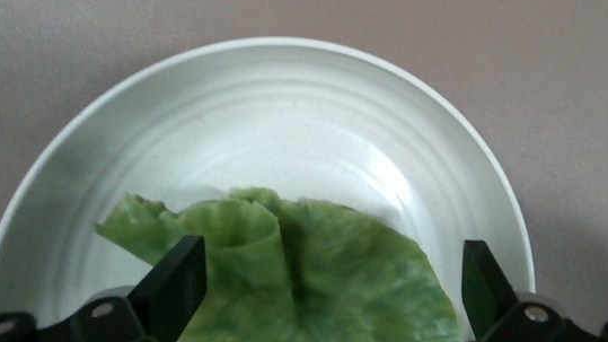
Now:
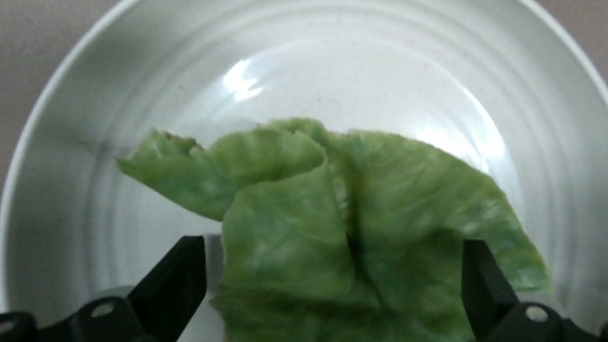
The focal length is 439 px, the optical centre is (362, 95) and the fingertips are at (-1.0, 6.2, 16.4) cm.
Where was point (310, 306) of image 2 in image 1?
out of view
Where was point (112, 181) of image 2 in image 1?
[86, 236]
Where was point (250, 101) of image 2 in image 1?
[215, 169]
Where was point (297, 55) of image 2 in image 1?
[257, 133]
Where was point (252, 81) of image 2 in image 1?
[217, 153]
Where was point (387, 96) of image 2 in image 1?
[332, 171]
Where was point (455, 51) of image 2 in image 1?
[390, 134]
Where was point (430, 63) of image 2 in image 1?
[369, 144]
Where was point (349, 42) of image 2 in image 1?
[302, 123]
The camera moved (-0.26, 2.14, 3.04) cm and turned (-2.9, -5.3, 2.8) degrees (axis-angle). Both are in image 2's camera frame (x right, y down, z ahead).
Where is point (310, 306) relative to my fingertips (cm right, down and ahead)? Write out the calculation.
Match in image 1: out of view, so can't triangulate
Depth ≈ 13.3 cm
Right of the camera = (x - centre x) * depth / focal length = (310 - 362) * 13.3 / 439 = -1.6 cm
Down from the camera = (y - centre y) * depth / focal length = (306 - 95) * 13.3 / 439 = 6.4 cm
From the fingertips = (right, down, depth) - fingertips = (-1.6, 6.4, 13.3) - (-1.0, 6.2, 16.4) = (-0.6, 0.2, -3.1) cm
Between the fingers? maybe
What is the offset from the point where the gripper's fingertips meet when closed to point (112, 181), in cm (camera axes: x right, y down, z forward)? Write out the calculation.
Match in image 1: (86, 236)
Lens distortion: small
Corrected for the turn = (86, 236) rotated by (2.9, 5.3, -2.8) degrees = (149, 217)
Parallax in x = 149 - 112 = 37 px
Pixels from centre = 149 - 362 = -213 px
Depth = (focal length * move right - pixels from centre * move ahead) / parallax = (439 * (-0.26) - (-213) * 3.04) / 37 = (-114.14 - (-647.52)) / 37 = 533.38 / 37 = 14.4 cm
Right of the camera = (x - centre x) * depth / focal length = (112 - 362) * 14.4 / 439 = -8.2 cm
Down from the camera = (y - centre y) * depth / focal length = (181 - 95) * 14.4 / 439 = 2.8 cm
From the fingertips = (right, down, depth) - fingertips = (-8.2, 2.8, 14.4) - (-1.0, 6.2, 16.4) = (-7.2, -3.4, -2.0) cm
Between the fingers? no
